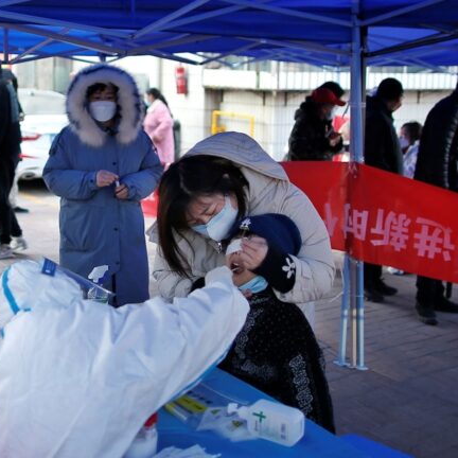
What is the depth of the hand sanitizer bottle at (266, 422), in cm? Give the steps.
Endpoints: (228, 406), (305, 431)
True size ≈ 22.4 cm
Size in pixels = √((305 - 228)² + (431 - 406)²) = 81 px
Focal length ≈ 740 px
Depth = focal length · true size / size in pixels = 740 · 22.4 / 81 = 204.6 cm
